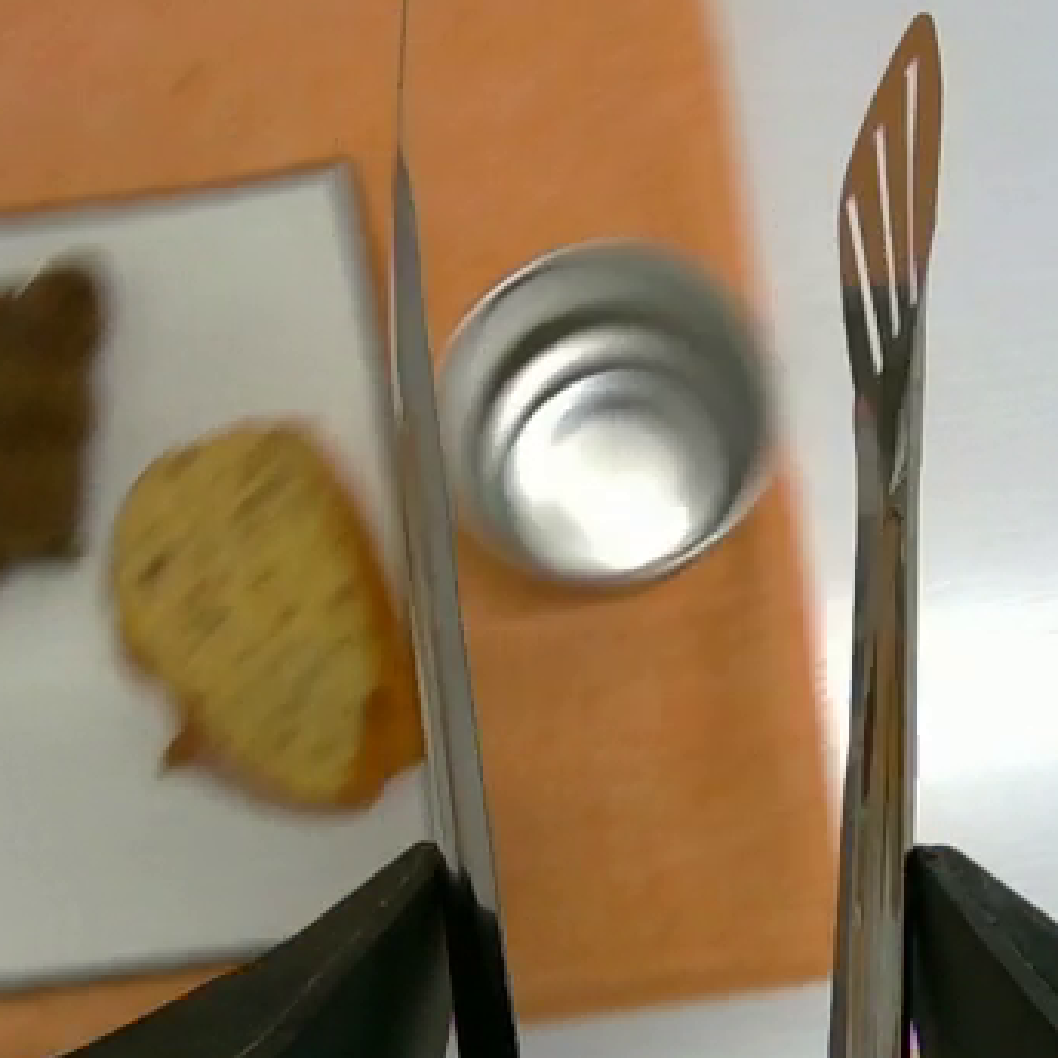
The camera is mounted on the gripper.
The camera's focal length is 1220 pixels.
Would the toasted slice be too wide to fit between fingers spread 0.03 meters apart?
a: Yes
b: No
a
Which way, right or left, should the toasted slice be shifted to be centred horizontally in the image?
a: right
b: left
a
